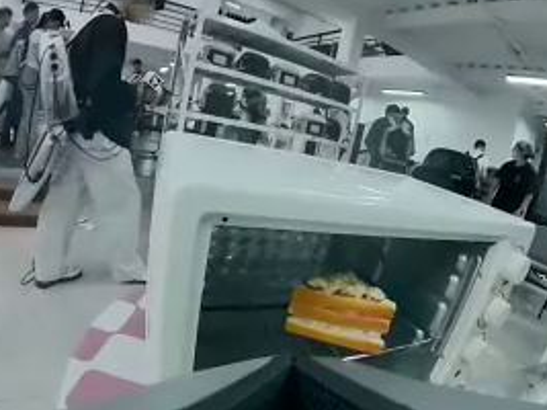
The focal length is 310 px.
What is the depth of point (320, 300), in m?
0.317
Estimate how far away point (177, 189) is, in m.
0.153
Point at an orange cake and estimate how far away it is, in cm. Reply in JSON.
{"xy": [343, 312], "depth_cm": 31.5}
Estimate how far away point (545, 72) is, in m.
3.377
